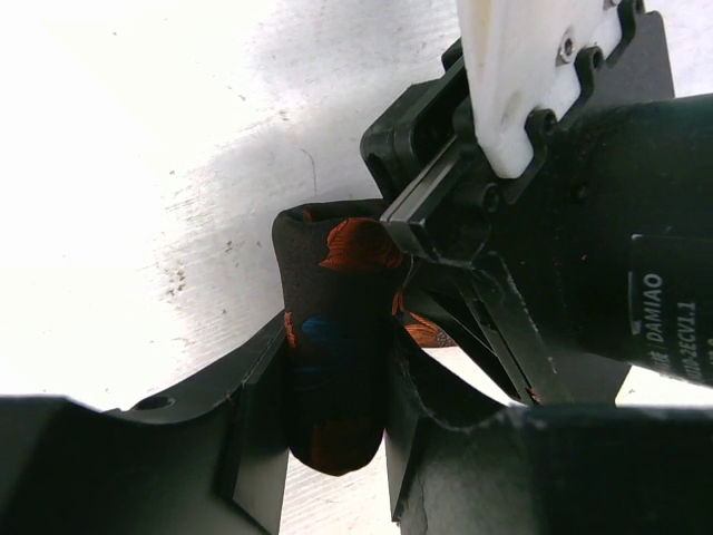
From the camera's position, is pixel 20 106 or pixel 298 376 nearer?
pixel 298 376

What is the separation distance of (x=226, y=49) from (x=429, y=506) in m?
0.166

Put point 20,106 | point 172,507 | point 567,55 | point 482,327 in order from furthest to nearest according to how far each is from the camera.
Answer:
point 20,106
point 482,327
point 567,55
point 172,507

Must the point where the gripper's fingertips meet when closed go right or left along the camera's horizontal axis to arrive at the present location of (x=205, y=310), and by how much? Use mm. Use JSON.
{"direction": "left", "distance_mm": 59}

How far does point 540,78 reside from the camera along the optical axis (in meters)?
0.077

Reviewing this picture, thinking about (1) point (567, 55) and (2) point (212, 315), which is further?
(2) point (212, 315)

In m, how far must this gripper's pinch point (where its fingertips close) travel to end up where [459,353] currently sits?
0.099

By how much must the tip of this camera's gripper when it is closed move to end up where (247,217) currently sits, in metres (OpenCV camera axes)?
(-0.039, -0.040, 0.033)

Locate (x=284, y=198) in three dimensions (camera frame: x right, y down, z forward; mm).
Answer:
(-29, -31, 184)

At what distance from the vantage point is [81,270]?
0.560ft

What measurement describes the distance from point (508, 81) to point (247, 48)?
128 millimetres

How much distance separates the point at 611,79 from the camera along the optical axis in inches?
3.36

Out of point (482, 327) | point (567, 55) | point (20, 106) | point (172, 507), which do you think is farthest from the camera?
point (20, 106)

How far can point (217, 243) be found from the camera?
0.596 feet

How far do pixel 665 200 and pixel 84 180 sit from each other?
0.591 feet

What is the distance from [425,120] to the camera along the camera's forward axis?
82 millimetres

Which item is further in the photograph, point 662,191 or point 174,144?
point 174,144

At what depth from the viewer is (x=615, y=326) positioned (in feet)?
0.273

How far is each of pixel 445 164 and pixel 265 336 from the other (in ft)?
0.223

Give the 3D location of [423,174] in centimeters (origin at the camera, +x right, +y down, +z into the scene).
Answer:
(1.2, -1.7, 7.8)

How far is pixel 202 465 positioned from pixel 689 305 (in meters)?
0.080

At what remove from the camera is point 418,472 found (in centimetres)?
7.4

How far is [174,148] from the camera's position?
0.169 meters

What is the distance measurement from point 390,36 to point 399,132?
119 millimetres

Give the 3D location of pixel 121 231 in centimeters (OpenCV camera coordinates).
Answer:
(-9.1, -1.6, 17.1)

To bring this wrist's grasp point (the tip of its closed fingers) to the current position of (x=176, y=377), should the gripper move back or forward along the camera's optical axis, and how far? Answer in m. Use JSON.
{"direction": "forward", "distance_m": 0.041}

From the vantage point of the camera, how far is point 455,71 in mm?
85
